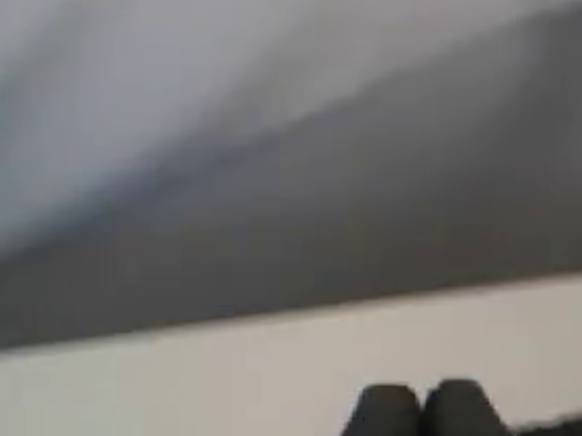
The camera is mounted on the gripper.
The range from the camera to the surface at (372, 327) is 0.810 meters.
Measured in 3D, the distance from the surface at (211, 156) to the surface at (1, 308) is 0.266 meters.
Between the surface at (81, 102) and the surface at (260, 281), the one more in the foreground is the surface at (81, 102).
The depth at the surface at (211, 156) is 1.064 meters.
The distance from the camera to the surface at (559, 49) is 1.102 meters.
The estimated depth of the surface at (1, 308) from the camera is 1.104 meters.
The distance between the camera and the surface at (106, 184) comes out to 1.047 meters.
